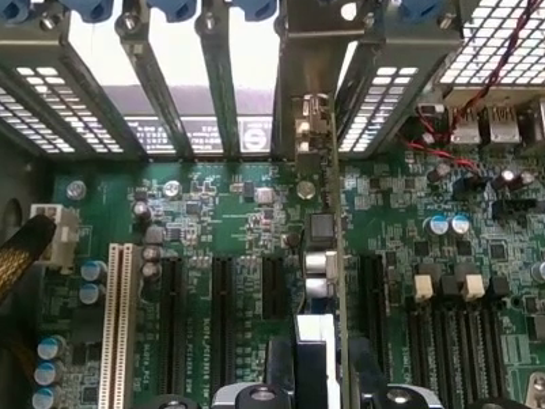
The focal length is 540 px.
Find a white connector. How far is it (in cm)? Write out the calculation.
Location: (57, 257)
Edges: (55, 204), (55, 268)
Apparent span = 268 − 204 = 64 px
Real span ≈ 2.5 cm
Depth = focal length × real span / apparent span = 540 × 2.5 / 64 = 21.1 cm
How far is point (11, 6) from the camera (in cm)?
12.8
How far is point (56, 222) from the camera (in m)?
0.206
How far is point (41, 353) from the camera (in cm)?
20.6
